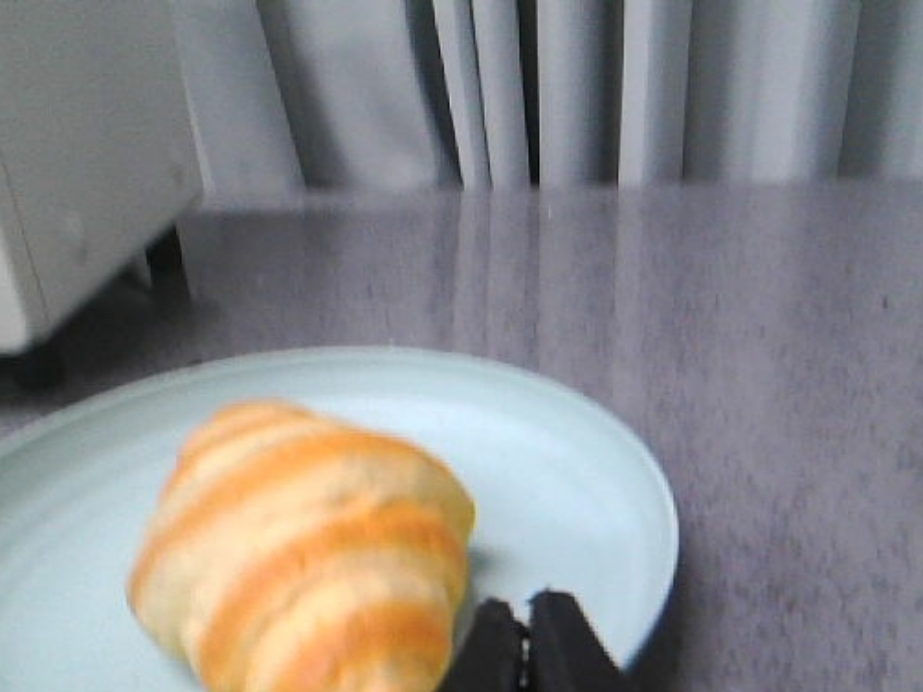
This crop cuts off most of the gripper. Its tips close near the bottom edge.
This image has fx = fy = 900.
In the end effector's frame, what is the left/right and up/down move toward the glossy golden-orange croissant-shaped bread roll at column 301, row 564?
50 millimetres left and 29 millimetres down

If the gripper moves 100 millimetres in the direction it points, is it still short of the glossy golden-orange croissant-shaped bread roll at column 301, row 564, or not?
no

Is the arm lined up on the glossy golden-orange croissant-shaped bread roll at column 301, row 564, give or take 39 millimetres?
no

